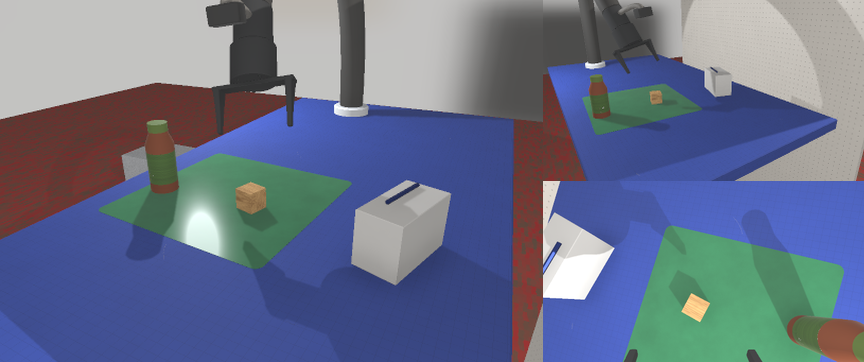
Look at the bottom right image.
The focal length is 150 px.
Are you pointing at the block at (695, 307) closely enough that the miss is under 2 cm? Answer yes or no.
yes
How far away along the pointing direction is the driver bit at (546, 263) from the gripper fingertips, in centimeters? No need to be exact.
about 11 cm
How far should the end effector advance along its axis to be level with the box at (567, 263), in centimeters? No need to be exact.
about 12 cm
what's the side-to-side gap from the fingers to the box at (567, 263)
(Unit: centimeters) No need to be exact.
17 cm left
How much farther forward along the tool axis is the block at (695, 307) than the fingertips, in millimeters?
about 84 mm
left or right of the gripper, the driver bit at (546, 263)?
left
